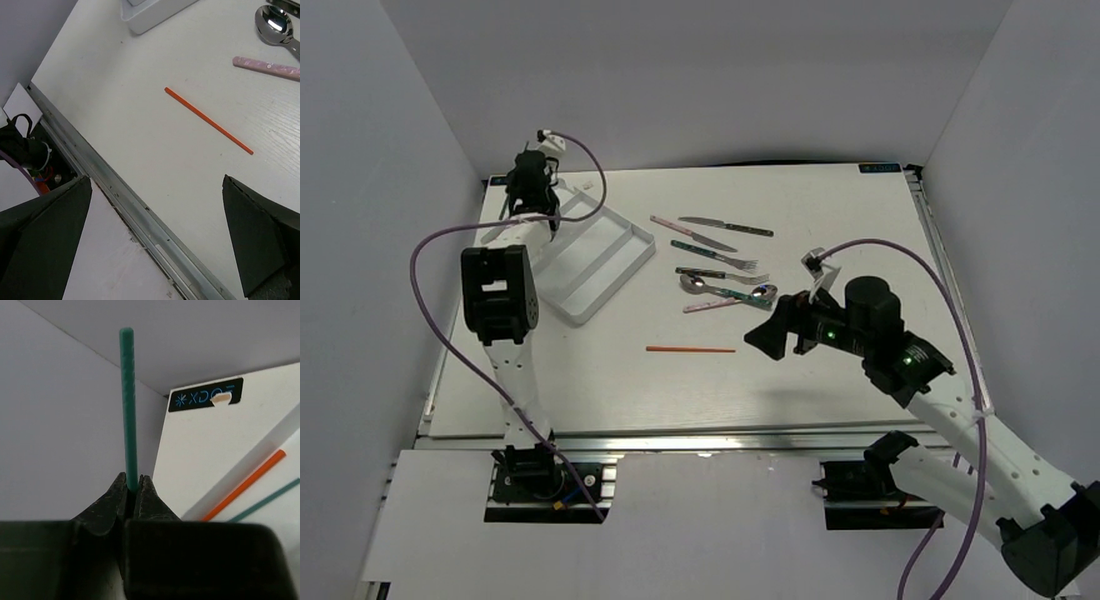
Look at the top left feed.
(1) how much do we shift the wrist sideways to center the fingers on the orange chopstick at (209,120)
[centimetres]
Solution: right: 6.8cm
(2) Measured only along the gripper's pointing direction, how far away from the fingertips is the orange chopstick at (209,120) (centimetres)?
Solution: 19.0cm
